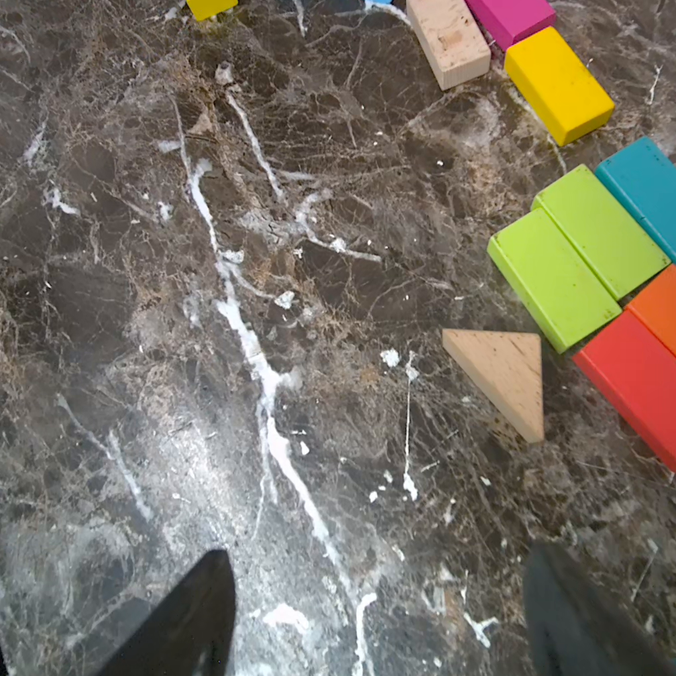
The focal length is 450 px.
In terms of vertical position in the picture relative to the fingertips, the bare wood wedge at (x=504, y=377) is further up.
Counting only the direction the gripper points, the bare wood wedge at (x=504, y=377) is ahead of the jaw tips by 9.2 cm.
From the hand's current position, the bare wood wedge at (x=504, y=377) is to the right.
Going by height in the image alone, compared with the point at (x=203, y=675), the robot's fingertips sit higher.
